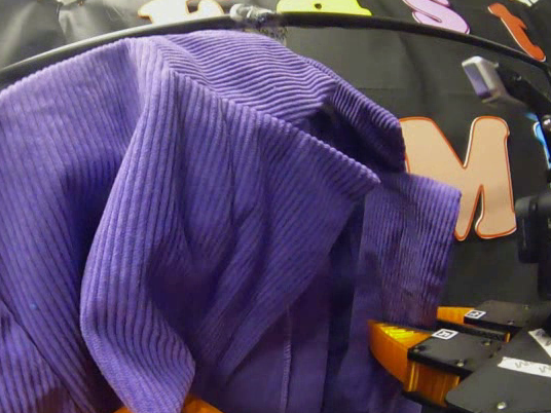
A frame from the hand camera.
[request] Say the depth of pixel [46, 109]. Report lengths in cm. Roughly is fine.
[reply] 9 cm or so.
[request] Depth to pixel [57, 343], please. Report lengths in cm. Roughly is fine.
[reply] 8 cm from the camera.
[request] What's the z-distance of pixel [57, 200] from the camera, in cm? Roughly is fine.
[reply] Pixel [57, 200] sits about 9 cm away.
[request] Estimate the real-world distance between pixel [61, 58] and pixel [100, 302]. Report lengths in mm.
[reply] Close to 243 mm.
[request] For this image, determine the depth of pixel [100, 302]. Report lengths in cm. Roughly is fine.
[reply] Looks like 8 cm.
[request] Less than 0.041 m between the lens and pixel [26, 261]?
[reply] No.
